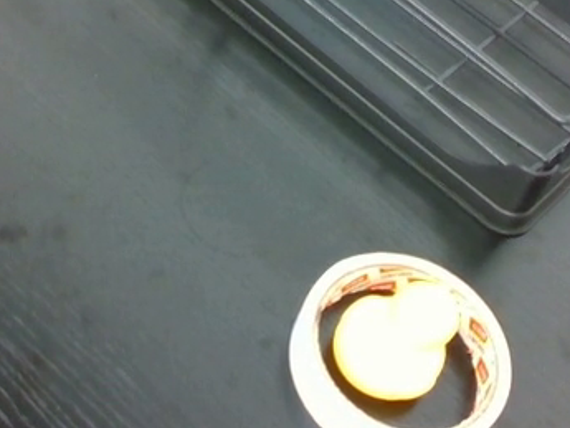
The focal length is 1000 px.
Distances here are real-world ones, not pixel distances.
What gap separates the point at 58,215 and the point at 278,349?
113 mm

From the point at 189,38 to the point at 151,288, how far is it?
0.496 ft

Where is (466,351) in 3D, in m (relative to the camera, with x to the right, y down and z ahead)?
(0.080, 0.061, 0.448)

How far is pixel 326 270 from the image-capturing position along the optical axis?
454 millimetres

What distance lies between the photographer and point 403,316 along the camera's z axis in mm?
412

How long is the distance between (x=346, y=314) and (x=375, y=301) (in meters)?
0.014

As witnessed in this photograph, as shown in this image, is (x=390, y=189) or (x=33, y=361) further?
(x=390, y=189)

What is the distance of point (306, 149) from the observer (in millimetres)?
491

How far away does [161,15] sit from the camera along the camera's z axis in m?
0.520

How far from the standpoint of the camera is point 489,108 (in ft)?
1.716

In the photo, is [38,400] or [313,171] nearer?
[38,400]

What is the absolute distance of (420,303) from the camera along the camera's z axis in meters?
0.411

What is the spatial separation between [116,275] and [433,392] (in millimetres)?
144

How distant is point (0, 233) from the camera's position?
425mm

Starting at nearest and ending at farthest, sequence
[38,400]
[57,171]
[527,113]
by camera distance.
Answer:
[38,400], [57,171], [527,113]

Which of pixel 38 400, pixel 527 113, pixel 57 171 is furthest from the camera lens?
pixel 527 113

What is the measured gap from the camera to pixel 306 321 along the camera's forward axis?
417mm

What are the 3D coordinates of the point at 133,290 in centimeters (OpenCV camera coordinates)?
(-6.5, 3.2, 42.4)

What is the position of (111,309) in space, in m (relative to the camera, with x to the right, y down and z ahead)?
(-0.073, 0.040, 0.417)

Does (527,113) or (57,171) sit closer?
(57,171)

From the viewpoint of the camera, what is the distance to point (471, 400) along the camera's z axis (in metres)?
0.433

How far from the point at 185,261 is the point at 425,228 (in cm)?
12.0

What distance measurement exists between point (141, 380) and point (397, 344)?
0.105 m
